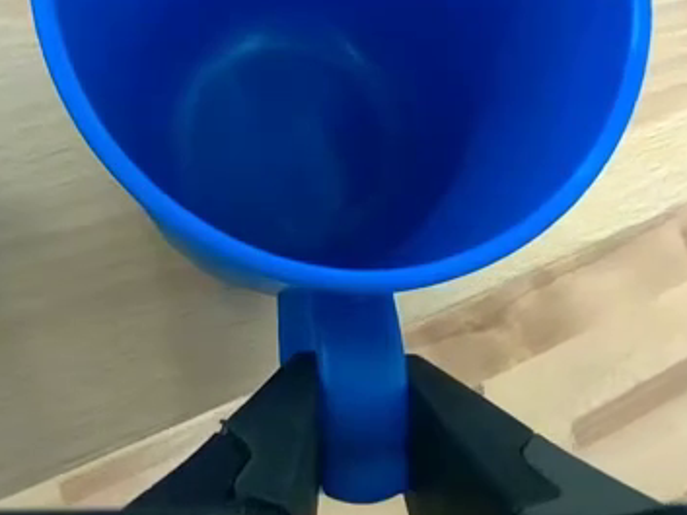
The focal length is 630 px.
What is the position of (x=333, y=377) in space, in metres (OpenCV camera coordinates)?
(-0.002, 0.018, 0.092)

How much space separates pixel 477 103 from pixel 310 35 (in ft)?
0.184

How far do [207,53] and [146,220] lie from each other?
46mm

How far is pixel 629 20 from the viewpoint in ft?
0.305

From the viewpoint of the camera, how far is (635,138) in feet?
0.744

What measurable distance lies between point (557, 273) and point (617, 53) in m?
0.313

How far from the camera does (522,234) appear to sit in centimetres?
8.8

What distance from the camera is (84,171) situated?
0.160 meters

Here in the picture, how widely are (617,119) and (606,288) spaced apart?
13.32 inches

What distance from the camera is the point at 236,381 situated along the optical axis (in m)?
0.169

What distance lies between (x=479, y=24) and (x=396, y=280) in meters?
0.070

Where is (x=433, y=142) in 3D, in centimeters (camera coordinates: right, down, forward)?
(2.1, -2.7, 15.3)

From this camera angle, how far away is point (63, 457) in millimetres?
151

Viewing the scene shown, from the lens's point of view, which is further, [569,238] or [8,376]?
[569,238]

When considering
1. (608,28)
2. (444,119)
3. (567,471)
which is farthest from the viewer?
(444,119)

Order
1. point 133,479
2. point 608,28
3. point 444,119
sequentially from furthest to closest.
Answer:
point 133,479, point 444,119, point 608,28

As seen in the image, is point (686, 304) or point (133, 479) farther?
point (686, 304)

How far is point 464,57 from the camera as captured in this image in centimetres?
13.5

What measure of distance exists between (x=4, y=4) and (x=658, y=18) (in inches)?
8.55

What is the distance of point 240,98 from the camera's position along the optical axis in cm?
17.1

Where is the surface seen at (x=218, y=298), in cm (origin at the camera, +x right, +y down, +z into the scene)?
(-3.4, 1.1, 16.9)

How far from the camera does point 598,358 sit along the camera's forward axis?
15.57 inches

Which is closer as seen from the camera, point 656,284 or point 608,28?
point 608,28
